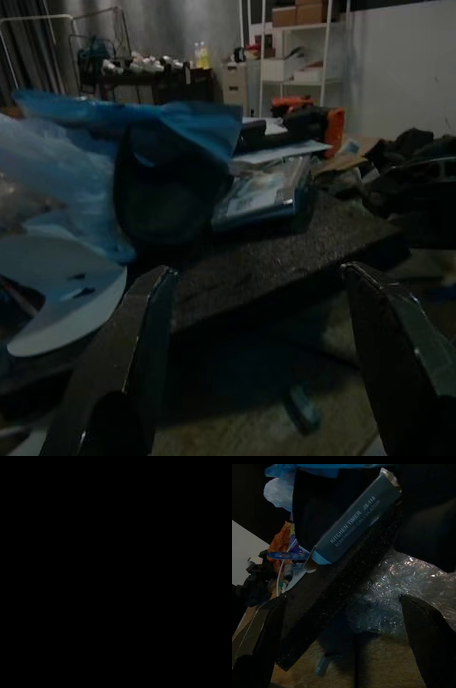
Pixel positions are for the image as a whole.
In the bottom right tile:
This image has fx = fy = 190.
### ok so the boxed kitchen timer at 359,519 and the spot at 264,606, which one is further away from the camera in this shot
boxed kitchen timer at 359,519

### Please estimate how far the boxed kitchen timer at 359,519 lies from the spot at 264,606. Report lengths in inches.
4.0

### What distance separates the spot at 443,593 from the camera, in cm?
12.4

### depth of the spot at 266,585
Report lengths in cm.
58.4

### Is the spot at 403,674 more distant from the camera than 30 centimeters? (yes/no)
No

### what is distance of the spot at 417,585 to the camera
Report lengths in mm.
139

